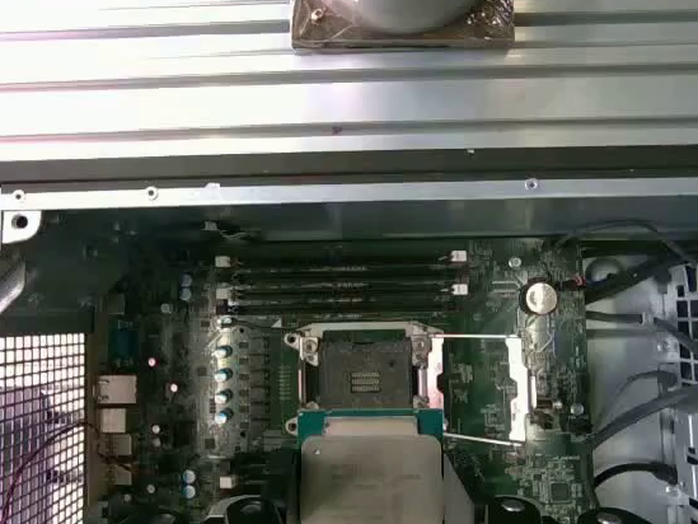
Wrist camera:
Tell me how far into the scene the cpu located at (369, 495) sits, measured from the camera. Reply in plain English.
Measured from the camera, the cpu located at (369, 495) is 15.2 cm away.
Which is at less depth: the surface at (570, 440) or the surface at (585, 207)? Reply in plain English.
Of the surface at (570, 440) and the surface at (585, 207), the lower depth value goes to the surface at (585, 207).
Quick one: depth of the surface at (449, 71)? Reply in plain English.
Seen from the camera, the surface at (449, 71) lies at a depth of 36.8 cm.
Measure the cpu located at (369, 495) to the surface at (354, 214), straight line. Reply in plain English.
From the cpu located at (369, 495) to the surface at (354, 214) it is 14.7 cm.
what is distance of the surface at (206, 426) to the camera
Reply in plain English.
The range from the camera to the surface at (206, 426) is 31.9 cm.
